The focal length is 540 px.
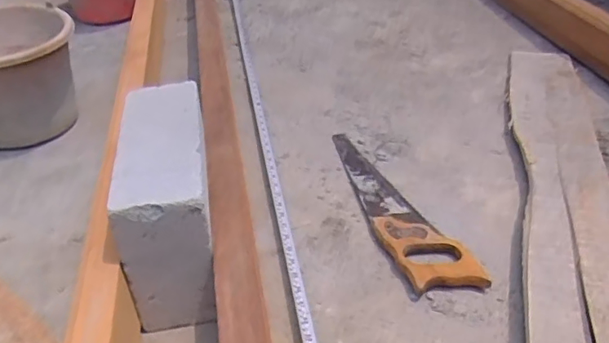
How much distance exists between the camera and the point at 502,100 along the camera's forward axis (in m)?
1.095

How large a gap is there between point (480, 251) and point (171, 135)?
1.493ft

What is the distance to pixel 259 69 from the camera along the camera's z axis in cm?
126.1

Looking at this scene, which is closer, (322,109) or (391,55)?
(322,109)

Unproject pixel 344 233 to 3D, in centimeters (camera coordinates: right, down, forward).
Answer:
(6.1, 9.4, 81.1)

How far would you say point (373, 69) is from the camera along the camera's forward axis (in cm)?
127.6

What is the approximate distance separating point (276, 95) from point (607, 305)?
0.738m

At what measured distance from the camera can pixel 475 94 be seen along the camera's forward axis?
3.752 ft

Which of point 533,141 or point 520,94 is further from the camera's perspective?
point 520,94

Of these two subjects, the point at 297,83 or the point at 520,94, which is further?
the point at 297,83

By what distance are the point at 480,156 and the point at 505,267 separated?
10.81 inches

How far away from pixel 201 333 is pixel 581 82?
36.65 inches

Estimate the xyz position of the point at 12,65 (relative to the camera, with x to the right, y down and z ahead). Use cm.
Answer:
(-50.3, -18.2, 92.9)

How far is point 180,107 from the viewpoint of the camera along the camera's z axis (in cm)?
71.7

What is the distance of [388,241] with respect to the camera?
76.9cm

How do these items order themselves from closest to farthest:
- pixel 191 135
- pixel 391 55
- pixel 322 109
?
pixel 191 135 → pixel 322 109 → pixel 391 55

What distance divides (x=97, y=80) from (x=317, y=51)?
1.775 feet

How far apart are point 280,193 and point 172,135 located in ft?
0.839

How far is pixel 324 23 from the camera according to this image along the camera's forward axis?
1.528 m

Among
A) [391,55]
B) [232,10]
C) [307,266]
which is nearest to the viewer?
[307,266]

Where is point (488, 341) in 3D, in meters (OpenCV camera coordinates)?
(0.221, 0.204, 0.647)

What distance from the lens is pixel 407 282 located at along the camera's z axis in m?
0.716

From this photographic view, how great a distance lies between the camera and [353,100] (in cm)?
116.1
